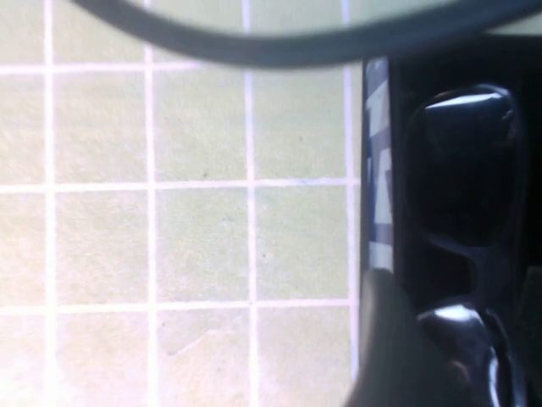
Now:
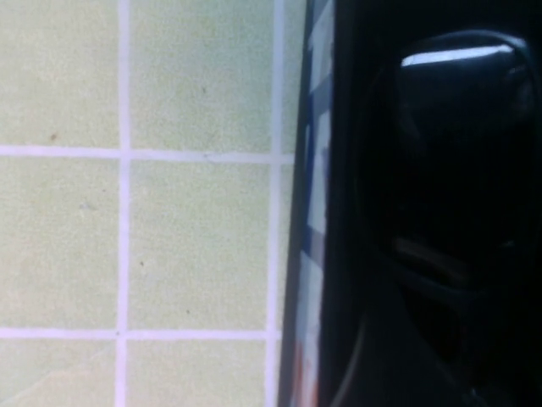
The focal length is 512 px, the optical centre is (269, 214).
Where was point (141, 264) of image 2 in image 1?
[264, 256]
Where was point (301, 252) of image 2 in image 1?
[370, 242]
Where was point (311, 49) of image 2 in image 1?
[368, 109]
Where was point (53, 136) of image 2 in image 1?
[205, 174]
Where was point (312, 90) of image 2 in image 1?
[371, 135]
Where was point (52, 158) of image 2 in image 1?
[205, 189]
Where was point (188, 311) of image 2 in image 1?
[296, 287]
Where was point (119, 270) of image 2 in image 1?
[250, 261]
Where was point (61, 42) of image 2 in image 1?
[209, 115]
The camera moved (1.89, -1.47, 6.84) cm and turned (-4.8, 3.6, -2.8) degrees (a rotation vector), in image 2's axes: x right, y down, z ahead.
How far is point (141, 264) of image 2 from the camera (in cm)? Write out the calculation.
Same point in image 1: (264, 256)
Lens distortion: small
Without the rotation = (264, 256) rotated by (4.8, -3.6, 2.8) degrees = (231, 212)
Disparity in x = 231 - 141 = 90 px
Pixels from centre = 231 - 269 = -38 px
Depth = (focal length · move right - pixels from centre · move ahead) / disparity = (512 · 1.89 - (-38) · 6.84) / 90 = (967.68 - (-259.92)) / 90 = 1227.6 / 90 = 13.6 cm
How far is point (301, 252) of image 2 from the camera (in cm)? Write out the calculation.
Same point in image 1: (370, 242)
Lens distortion: small
Without the rotation = (370, 242) rotated by (4.8, -3.6, 2.8) degrees = (336, 203)
Disparity in y = 203 - 252 = -49 px
Pixels from centre = 203 - 214 = -11 px
Depth = (focal length · move down - pixels from centre · move ahead) / disparity = (512 · (-1.47) - (-11) · 6.84) / (-49) = (-752.64 - (-75.24)) / (-49) = -677.4 / (-49) = 13.8 cm
